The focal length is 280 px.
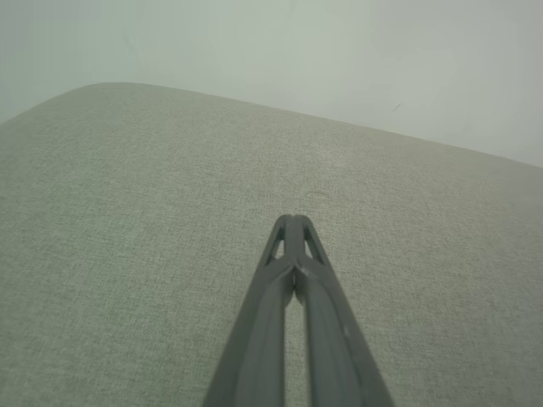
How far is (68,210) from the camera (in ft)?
0.684

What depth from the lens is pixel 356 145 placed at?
13.97 inches

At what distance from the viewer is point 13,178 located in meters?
0.228

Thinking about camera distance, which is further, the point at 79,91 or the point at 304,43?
the point at 304,43

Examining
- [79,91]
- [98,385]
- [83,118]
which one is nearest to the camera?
[98,385]

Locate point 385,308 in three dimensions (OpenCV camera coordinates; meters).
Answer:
(0.079, 0.072, 0.181)

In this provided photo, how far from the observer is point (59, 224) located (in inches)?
7.82

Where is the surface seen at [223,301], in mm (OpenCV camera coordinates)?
(-30, 62, 172)

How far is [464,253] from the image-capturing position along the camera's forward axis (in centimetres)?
22.5

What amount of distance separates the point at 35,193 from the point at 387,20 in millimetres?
607

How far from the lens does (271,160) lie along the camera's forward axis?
289 millimetres

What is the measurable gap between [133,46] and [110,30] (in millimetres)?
50

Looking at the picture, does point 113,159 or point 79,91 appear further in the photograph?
point 79,91

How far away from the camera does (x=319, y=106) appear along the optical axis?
0.617 metres

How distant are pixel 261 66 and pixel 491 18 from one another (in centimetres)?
45.1

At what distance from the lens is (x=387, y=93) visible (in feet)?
1.932

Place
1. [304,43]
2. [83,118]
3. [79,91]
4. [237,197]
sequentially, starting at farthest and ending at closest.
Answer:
[304,43], [79,91], [83,118], [237,197]

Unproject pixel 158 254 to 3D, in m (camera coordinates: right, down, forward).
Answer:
(-0.078, 0.035, 0.189)

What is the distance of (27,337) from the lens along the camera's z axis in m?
0.143

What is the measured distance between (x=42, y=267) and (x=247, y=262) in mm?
130

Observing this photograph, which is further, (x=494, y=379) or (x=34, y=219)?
(x=34, y=219)

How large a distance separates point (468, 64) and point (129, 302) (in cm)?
70.8

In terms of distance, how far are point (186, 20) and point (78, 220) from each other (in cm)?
50.3
